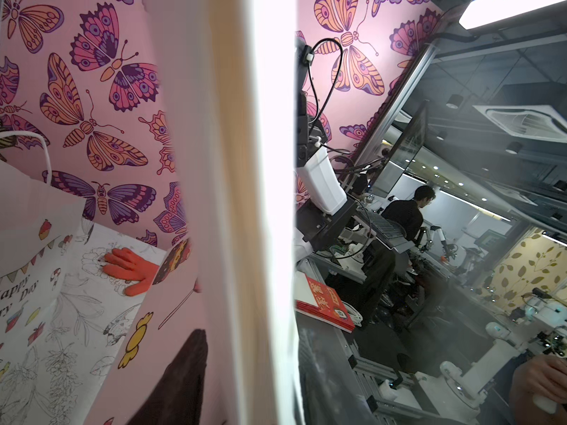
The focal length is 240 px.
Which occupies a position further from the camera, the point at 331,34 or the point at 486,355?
the point at 486,355

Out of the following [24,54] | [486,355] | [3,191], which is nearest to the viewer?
[3,191]

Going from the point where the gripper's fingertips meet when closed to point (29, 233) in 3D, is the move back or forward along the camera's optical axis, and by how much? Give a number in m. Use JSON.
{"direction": "forward", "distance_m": 0.148}

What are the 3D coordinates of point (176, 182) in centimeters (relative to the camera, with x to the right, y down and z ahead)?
(-32.6, -8.4, 68.6)

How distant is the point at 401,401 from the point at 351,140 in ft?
2.362

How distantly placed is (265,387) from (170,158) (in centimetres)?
69.4

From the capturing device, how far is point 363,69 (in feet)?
2.208

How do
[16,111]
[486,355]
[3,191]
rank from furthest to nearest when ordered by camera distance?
[486,355] > [16,111] > [3,191]

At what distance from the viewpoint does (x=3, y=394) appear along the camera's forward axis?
11.70 inches

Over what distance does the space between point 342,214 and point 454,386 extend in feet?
2.144

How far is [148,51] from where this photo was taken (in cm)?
55.5

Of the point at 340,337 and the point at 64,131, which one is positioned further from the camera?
the point at 340,337

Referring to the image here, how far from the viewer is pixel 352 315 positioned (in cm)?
96.5

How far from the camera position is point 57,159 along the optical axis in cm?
59.7

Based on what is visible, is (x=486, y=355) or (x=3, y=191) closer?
(x=3, y=191)

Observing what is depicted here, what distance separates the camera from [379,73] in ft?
2.243

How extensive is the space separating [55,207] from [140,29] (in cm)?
47.8

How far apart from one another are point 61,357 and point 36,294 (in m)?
0.148

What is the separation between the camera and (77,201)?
30.5 cm

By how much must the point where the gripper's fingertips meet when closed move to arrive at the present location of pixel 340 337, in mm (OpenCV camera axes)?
(197, 347, 753)

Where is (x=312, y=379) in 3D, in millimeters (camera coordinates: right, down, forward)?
(9, 52, 82)

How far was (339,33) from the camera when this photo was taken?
0.629 metres

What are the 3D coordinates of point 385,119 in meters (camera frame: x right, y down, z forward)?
(0.281, -0.248, 0.710)

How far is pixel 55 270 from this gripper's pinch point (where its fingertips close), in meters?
0.399

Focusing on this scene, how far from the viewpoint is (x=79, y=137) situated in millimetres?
590

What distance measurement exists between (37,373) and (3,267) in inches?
9.02

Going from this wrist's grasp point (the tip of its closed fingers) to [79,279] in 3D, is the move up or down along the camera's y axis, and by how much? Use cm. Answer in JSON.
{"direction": "down", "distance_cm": 9.3}
